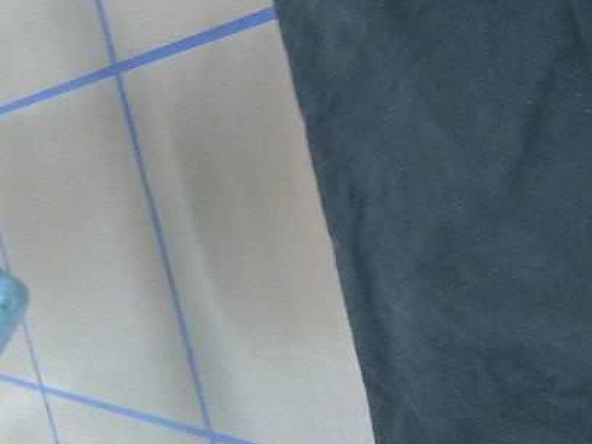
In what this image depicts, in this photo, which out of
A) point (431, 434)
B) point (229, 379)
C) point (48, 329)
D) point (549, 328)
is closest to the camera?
point (549, 328)

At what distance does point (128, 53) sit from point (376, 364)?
37.8cm

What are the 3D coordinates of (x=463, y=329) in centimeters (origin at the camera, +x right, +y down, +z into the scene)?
(11.5, 7.4, 46.2)

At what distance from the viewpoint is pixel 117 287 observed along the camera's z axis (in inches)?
31.34

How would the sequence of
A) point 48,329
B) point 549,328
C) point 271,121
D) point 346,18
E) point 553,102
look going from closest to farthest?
point 553,102
point 549,328
point 346,18
point 271,121
point 48,329

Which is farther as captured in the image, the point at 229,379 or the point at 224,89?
the point at 229,379

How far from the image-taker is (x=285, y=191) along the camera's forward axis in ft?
1.839

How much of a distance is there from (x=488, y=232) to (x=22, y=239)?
704 mm

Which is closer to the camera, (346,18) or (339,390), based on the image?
(346,18)

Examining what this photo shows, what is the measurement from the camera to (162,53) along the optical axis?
0.623 m

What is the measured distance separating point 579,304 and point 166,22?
0.424 meters

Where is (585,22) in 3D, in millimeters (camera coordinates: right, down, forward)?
(157, -108, 349)

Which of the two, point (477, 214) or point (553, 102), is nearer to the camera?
point (553, 102)

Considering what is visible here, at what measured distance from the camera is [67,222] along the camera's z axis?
0.837m

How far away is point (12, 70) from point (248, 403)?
19.29 inches

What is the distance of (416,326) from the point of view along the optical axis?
0.490 meters

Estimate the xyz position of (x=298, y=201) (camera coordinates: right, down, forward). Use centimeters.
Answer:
(0.3, -1.7, 55.4)

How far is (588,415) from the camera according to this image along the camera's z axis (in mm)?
411

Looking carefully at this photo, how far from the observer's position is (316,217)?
54.5 cm

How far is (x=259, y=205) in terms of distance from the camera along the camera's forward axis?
1.930 feet

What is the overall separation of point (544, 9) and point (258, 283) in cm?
35.5

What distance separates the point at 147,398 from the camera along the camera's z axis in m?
0.816

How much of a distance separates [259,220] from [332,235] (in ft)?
0.309
